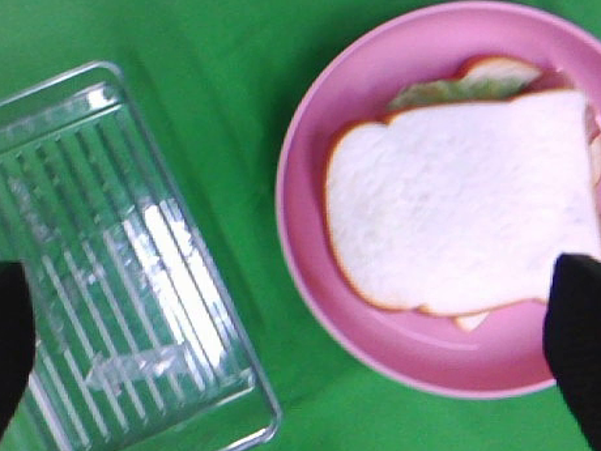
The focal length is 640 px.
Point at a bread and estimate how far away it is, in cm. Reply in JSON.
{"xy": [457, 200], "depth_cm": 31.4}
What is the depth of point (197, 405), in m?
0.352
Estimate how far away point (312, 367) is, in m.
0.357
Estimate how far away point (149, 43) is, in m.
0.352
